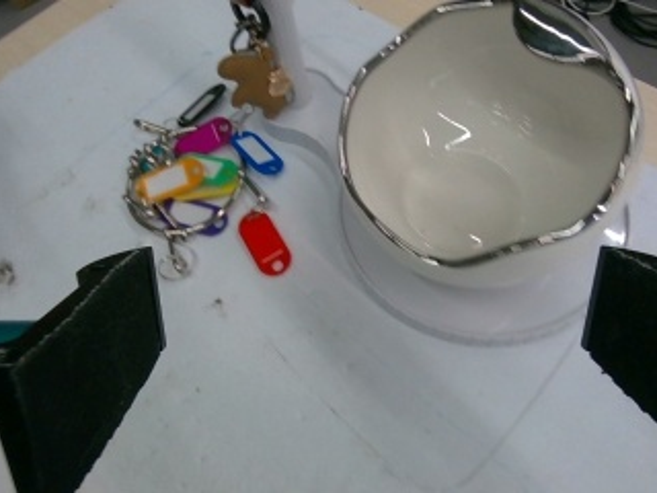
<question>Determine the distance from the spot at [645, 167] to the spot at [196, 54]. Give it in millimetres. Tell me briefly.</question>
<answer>The estimated distance from the spot at [196, 54] to the spot at [645, 167] is 339 mm.</answer>
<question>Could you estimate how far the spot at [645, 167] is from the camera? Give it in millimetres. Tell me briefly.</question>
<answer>From the lens, the spot at [645, 167] is about 279 mm away.</answer>
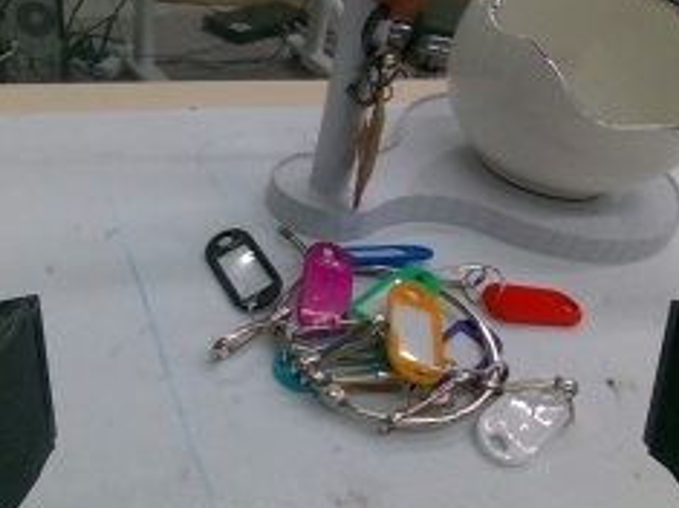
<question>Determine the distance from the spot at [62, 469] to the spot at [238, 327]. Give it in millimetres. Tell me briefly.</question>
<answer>The estimated distance from the spot at [238, 327] to the spot at [62, 469] is 85 mm.</answer>
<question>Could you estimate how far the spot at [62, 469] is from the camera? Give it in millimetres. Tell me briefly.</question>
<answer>From the lens, the spot at [62, 469] is about 181 mm away.</answer>
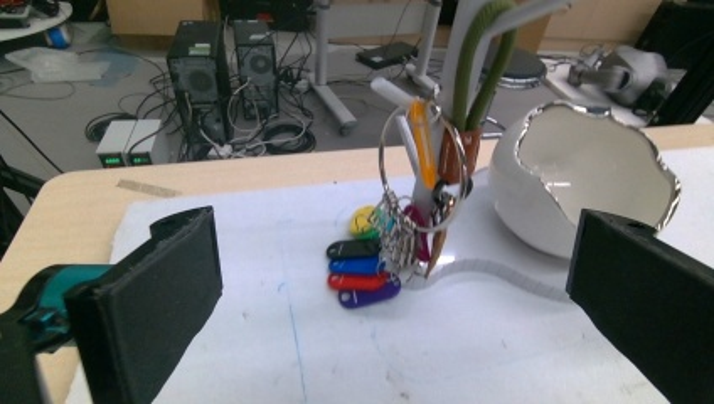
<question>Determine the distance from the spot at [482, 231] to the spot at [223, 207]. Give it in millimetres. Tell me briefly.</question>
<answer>The estimated distance from the spot at [223, 207] to the spot at [482, 231] is 236 mm.</answer>
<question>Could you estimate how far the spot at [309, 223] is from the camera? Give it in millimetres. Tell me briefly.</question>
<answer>From the lens, the spot at [309, 223] is about 332 mm away.</answer>
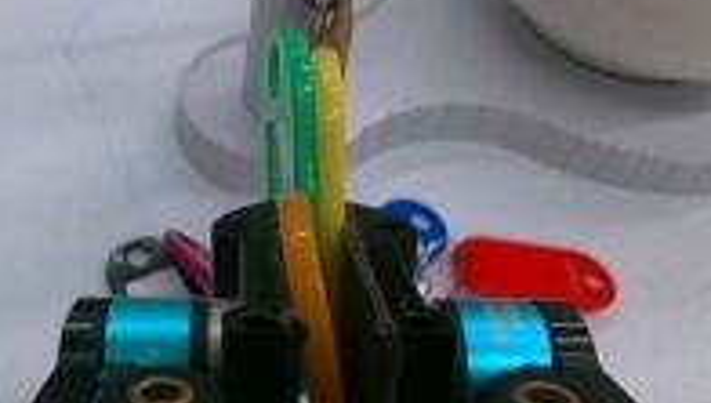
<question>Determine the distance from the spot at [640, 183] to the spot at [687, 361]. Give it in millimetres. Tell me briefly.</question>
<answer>The estimated distance from the spot at [687, 361] to the spot at [640, 183] is 61 mm.</answer>
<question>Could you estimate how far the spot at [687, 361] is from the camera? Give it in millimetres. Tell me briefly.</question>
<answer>From the lens, the spot at [687, 361] is about 232 mm away.</answer>
